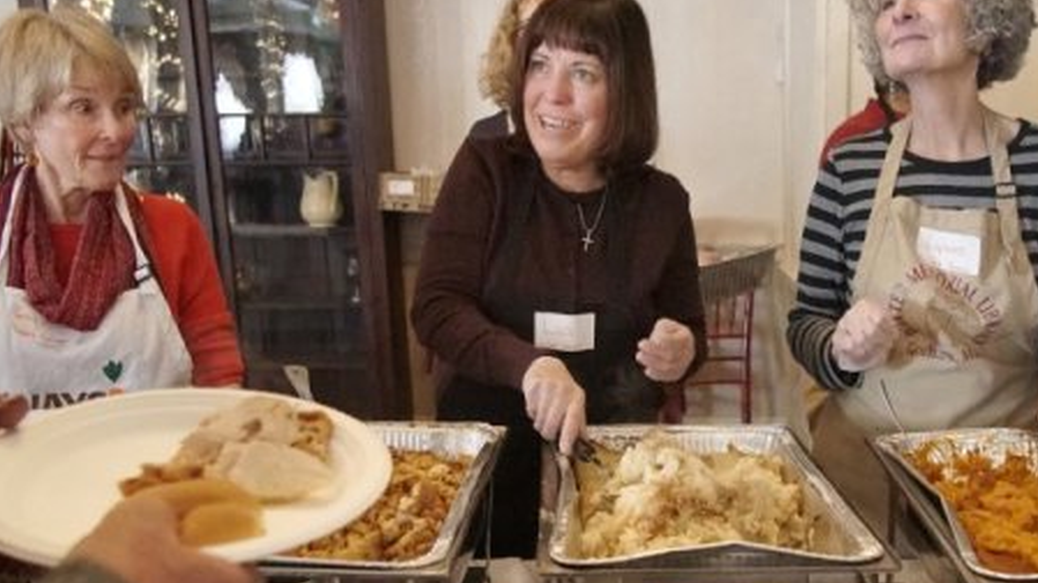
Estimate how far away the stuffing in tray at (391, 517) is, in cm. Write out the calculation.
Endpoints: (294, 555), (468, 462)
Physical size ≈ 25.0 cm
Size in pixels = sqrt((468 - 294)^2 + (555 - 462)^2) = 197 px
Focal length ≈ 990 px
Distance = focal length * physical size / size in pixels = 990 * 25.0 / 197 = 125.6 cm
